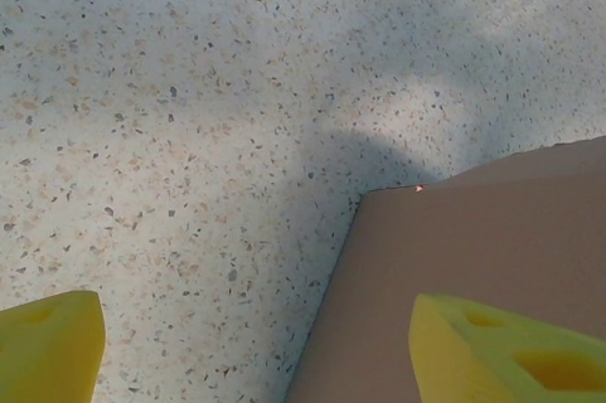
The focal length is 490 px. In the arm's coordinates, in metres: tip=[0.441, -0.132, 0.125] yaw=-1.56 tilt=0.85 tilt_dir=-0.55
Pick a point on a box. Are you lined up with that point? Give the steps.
Box: pixel (539, 233)
Spot straight below the gripper: (106, 280)
Error right in the image ~ 0.101 m
Error up in the image ~ 0.017 m
Image right, in the arm's axes = (cos(yaw), sin(yaw)) = (cos(-1.56), sin(-1.56)) = (0.011, -1.000)
Image up, in the arm's axes = (-sin(yaw), cos(yaw)) = (1.000, 0.011)
Move = error right * image right + error up * image up = 0.101 * (0.011, -1.000) + 0.017 * (1.000, 0.011) = (0.018, -0.101) m
Target = tip + move = (0.441, -0.132) + (0.018, -0.101) = (0.459, -0.233) m
Distance to move = sqrt(0.018**2 + (-0.101)**2) = 0.103 m
Lined up (within 0.02 m)? 0.103 >= 0.02, so no
